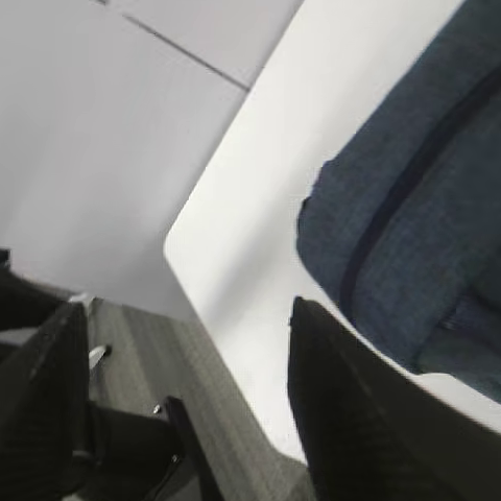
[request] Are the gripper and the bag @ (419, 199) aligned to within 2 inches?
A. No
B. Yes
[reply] A
